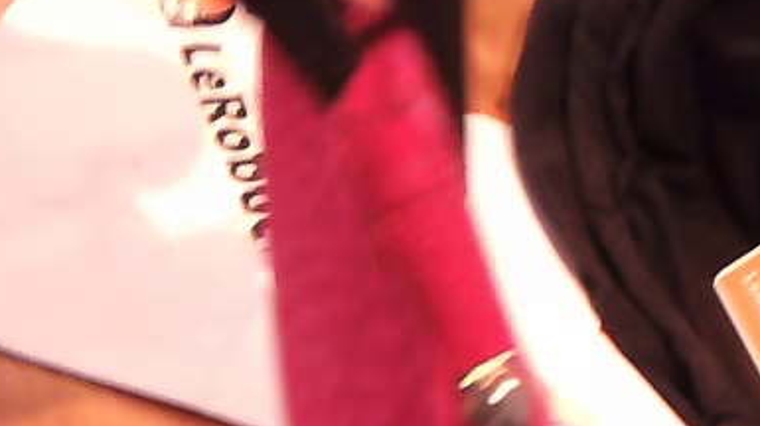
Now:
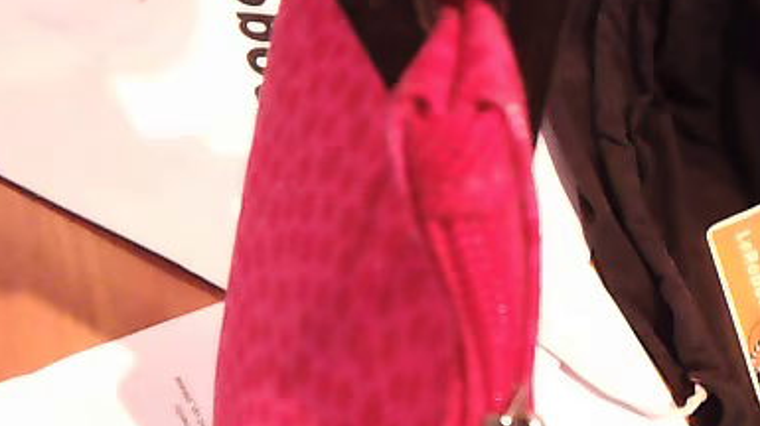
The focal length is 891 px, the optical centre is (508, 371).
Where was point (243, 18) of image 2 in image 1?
[232, 165]
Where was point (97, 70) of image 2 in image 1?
[100, 240]
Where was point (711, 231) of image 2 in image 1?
[717, 279]
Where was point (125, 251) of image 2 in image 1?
[146, 406]
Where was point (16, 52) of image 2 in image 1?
[24, 239]
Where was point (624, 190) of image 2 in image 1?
[621, 256]
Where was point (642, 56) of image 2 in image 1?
[617, 124]
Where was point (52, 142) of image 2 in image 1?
[66, 316]
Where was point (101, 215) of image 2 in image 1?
[120, 376]
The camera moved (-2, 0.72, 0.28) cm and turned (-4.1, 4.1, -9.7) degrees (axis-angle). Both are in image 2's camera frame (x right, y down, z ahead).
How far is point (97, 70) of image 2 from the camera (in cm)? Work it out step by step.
Match in image 1: (100, 240)
Lens distortion: small
Without the rotation = (100, 240) rotated by (4.1, -4.1, 9.7) degrees = (48, 92)
Parallax in x = 48 - 97 = -49 px
Pixels from centre = 48 - 508 = -460 px
Depth = (focal length × move right - pixels from centre × move ahead) / parallax = (891 × (-2) - (-460) × 0.28) / (-49) = (-1782 - (-128.8)) / (-49) = -1653.2 / (-49) = 33.7 cm
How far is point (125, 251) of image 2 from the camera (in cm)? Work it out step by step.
Match in image 1: (146, 406)
Lens distortion: small
Without the rotation = (146, 406) rotated by (4.1, -4.1, 9.7) degrees = (73, 273)
Parallax in x = 73 - 125 = -52 px
Pixels from centre = 73 - 508 = -435 px
Depth = (focal length × move right - pixels from centre × move ahead) / parallax = (891 × (-2) - (-435) × 0.28) / (-52) = (-1782 - (-121.8)) / (-52) = -1660.2 / (-52) = 31.9 cm
